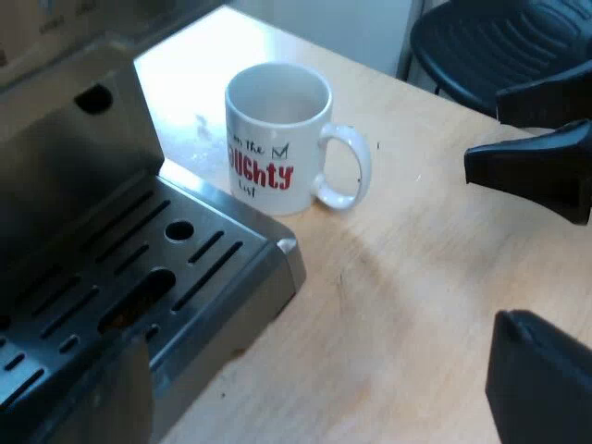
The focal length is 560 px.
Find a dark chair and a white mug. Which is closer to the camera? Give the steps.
Dark chair: pixel (481, 38), depth ≈ 103.2 cm
White mug: pixel (277, 140), depth ≈ 39.9 cm
Compare the depths: 39.9 < 103.2
Closer to the camera: white mug
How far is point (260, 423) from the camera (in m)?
0.350
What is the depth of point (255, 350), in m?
0.382
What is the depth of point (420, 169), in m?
0.514
